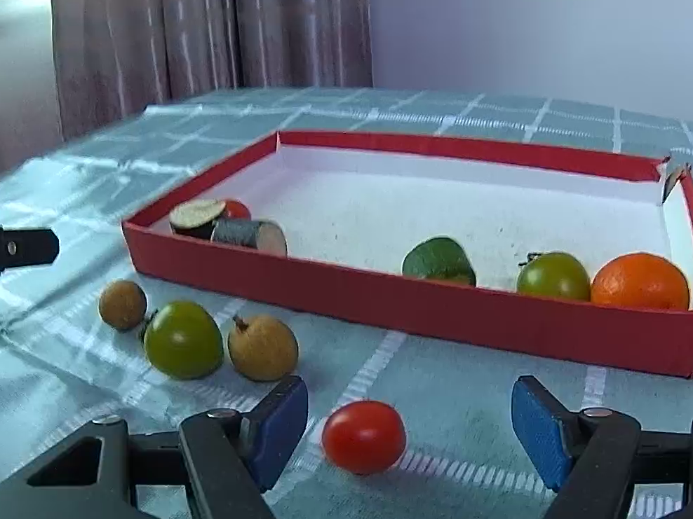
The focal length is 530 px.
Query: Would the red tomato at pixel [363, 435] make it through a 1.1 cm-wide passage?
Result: No
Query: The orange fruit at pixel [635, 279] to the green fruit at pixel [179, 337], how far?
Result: That's roughly 19.1 cm.
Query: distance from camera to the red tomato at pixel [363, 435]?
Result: It's 16.2 cm away.
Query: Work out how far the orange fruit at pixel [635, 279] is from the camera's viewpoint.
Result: Roughly 20.4 cm.
